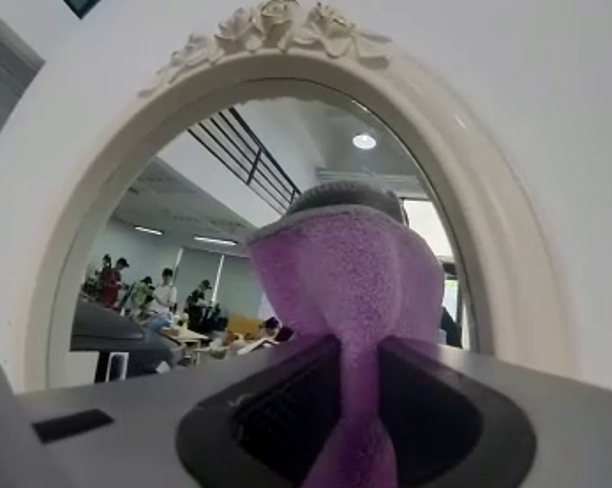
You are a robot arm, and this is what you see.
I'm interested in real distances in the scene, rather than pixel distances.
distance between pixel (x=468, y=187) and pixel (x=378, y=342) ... 0.097m.
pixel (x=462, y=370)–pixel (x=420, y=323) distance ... 0.037m.
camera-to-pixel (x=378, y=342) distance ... 0.103m.
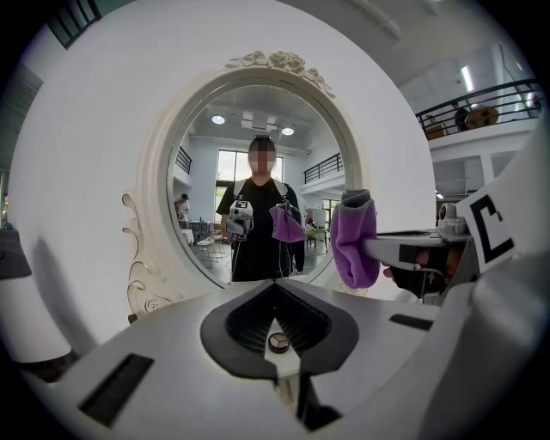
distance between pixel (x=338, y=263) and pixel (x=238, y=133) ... 5.841m.
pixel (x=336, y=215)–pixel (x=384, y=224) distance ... 0.318m.
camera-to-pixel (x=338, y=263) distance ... 0.149m.
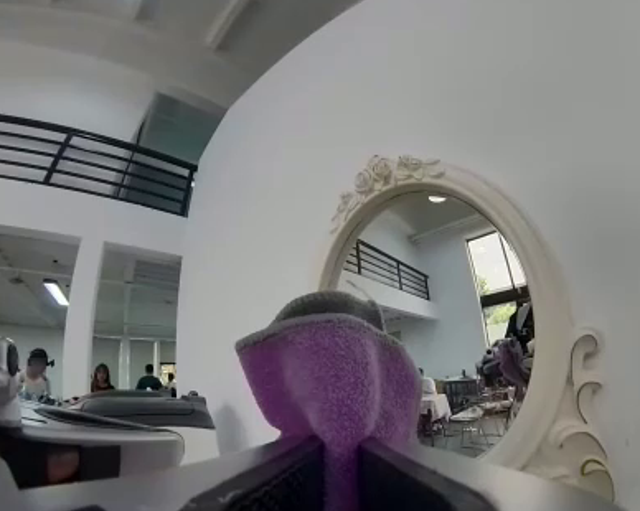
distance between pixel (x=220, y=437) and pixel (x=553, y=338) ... 1.223m.
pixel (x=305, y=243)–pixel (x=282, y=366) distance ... 0.545m.
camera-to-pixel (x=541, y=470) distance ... 0.151m.
